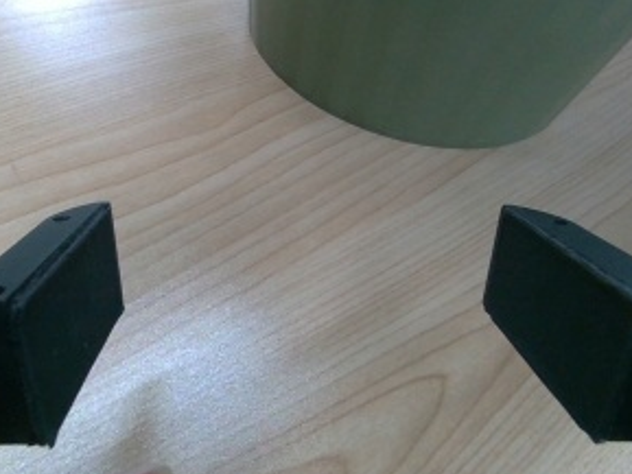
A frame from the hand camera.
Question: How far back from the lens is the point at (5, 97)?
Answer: 7 inches.

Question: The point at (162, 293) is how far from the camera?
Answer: It's roughly 6 inches from the lens.

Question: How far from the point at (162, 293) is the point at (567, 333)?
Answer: It comes to 4 inches.

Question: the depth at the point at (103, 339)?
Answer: Approximately 4 inches.

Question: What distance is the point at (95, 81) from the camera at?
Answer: The depth is 7 inches.

